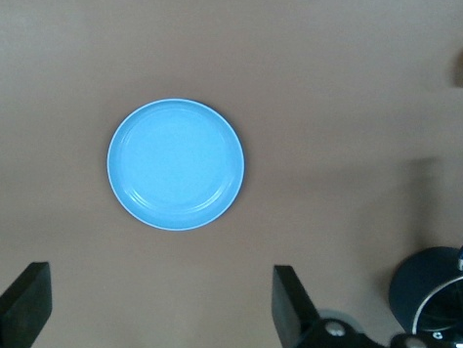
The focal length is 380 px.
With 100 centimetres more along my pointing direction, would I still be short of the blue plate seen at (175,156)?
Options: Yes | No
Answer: No
